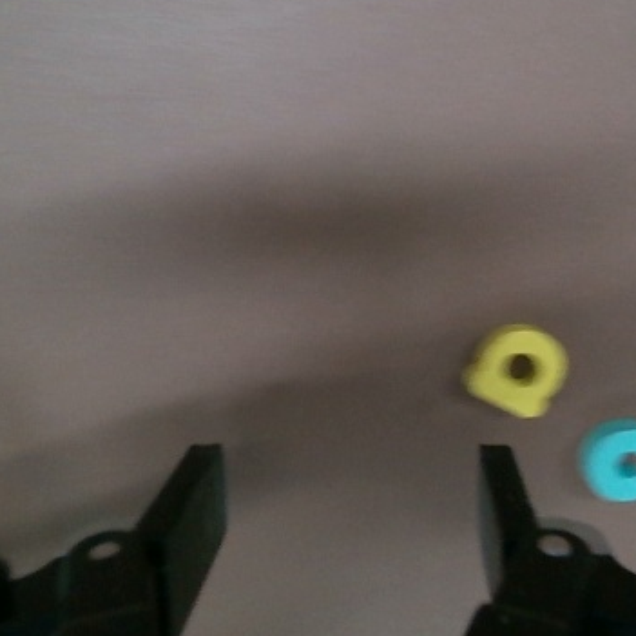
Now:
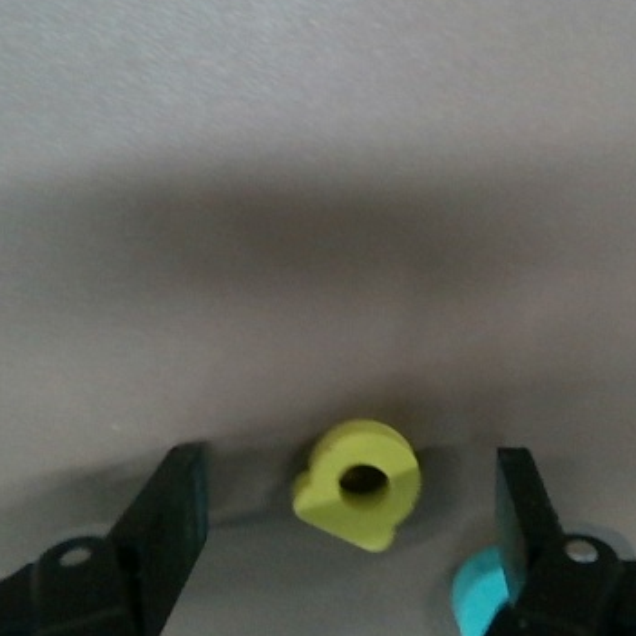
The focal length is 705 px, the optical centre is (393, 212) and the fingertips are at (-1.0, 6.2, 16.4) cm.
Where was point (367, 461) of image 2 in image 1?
[522, 350]
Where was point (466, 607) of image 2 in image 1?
[593, 466]
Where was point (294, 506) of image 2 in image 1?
[467, 387]
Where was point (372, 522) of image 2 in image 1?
[526, 396]
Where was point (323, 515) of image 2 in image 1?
[490, 392]
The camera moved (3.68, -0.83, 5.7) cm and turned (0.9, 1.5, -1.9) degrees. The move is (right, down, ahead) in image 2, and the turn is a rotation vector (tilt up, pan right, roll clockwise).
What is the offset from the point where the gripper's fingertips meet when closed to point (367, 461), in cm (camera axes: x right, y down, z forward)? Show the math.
Match in image 1: (522, 350)
Lens distortion: small
With the camera's turn undone = (522, 350) rotated by (-0.9, -1.5, 1.9) degrees = (499, 365)
Disparity in x = 499 - 367 = 132 px
Pixels from centre = 499 - 393 = 106 px
Depth = (focal length * move right - pixels from centre * move ahead) / disparity = (705 * 3.68 - 106 * 5.7) / 132 = (2594.4 - 604.2) / 132 = 1990.2 / 132 = 15.1 cm
Right of the camera = (x - centre x) * depth / focal length = (367 - 393) * 15.1 / 705 = -0.6 cm
Down from the camera = (y - centre y) * depth / focal length = (461 - 212) * 15.1 / 705 = 5.3 cm
From the fingertips = (right, down, depth) - fingertips = (-0.6, 5.3, 15.1) - (-1.0, 6.2, 16.4) = (0.4, -0.9, -1.3) cm
Between the fingers? yes
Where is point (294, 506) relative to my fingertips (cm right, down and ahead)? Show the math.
Match in image 1: (467, 387)
Lens distortion: small
With the camera's turn undone = (467, 387) rotated by (-0.9, -1.5, 1.9) degrees = (443, 400)
Disparity in x = 443 - 294 = 149 px
Pixels from centre = 443 - 393 = 50 px
Depth = (focal length * move right - pixels from centre * move ahead) / disparity = (705 * 3.68 - 50 * 5.7) / 149 = (2594.4 - 285) / 149 = 2309.4 / 149 = 15.5 cm
Right of the camera = (x - centre x) * depth / focal length = (294 - 393) * 15.5 / 705 = -2.2 cm
Down from the camera = (y - centre y) * depth / focal length = (506 - 212) * 15.5 / 705 = 6.5 cm
From the fingertips = (right, down, depth) - fingertips = (-2.2, 6.5, 15.5) - (-1.0, 6.2, 16.4) = (-1.2, 0.3, -0.9) cm
Between the fingers? yes
